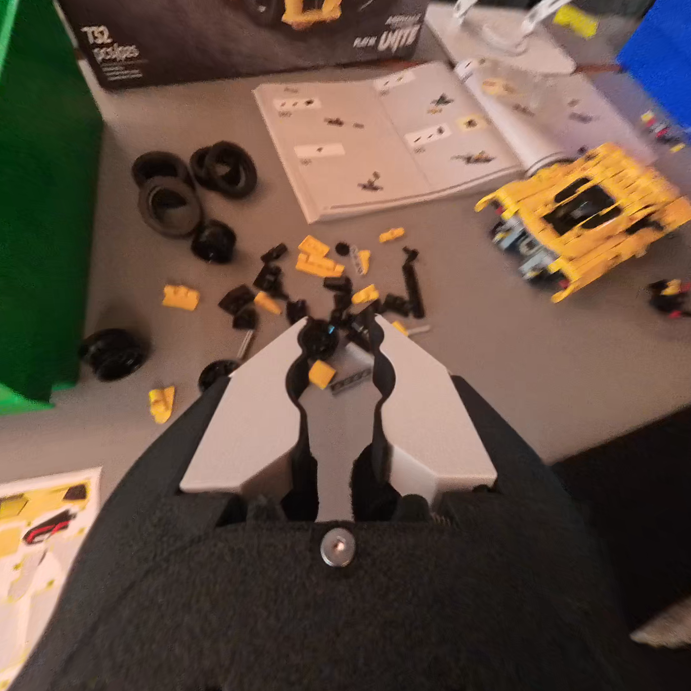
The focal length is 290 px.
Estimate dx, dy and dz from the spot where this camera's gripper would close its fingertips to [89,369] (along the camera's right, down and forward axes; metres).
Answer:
(-0.175, 0.031, 0.046)

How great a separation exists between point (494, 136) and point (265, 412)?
0.41 meters

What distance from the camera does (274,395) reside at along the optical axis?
8.6 centimetres

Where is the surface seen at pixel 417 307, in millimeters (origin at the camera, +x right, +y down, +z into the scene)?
(63, -33, 252)

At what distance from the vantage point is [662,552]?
199mm

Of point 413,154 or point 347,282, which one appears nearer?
point 347,282

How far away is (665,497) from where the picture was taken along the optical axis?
214 millimetres

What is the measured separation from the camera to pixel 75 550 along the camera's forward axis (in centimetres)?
16.5

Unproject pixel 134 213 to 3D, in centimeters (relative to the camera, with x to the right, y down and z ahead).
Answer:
(-17.9, -11.2, 24.5)

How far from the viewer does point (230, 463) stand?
6.7cm

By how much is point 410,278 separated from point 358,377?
0.11 m

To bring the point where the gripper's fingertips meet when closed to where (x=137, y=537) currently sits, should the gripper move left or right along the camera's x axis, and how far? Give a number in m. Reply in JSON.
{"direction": "left", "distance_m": 0.039}

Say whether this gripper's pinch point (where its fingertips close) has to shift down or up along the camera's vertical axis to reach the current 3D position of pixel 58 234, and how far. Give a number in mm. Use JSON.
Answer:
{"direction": "up", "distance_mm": 56}

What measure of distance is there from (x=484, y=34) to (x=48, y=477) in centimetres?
72.8

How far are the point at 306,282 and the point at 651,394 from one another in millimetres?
334

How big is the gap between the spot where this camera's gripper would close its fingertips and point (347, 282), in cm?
9.6

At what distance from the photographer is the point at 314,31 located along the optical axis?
321 millimetres

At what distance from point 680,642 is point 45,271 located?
0.46 meters

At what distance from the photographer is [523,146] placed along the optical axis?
1.112 feet

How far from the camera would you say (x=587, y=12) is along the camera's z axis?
2.10m

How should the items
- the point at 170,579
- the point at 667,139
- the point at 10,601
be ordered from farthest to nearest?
the point at 667,139, the point at 10,601, the point at 170,579

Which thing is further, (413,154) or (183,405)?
(413,154)

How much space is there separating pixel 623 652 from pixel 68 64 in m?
0.39

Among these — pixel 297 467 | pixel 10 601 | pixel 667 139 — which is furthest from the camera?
pixel 667 139

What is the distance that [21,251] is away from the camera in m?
0.15

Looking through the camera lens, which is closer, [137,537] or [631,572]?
[137,537]

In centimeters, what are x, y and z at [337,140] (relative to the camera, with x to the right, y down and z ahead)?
(-0.9, -22.1, 31.3)
